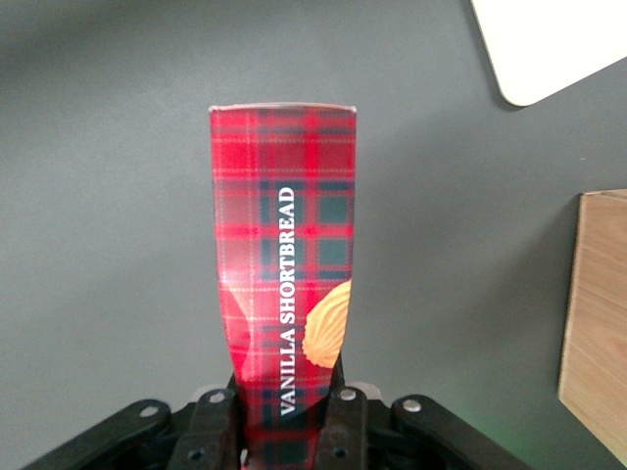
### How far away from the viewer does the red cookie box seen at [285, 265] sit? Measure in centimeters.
about 11.2 cm

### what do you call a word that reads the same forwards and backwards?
it's called a palindrome.

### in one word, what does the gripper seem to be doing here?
holding

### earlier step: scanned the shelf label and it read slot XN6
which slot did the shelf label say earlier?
slot XN6

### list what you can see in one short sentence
there's a red plaid shortbread box, black gripper fingers, a light wooden object and a white rounded-corner object on a grey surface.

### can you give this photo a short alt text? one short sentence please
a black gripper holds a red tartan box of vanilla shortbread over a grey surface.

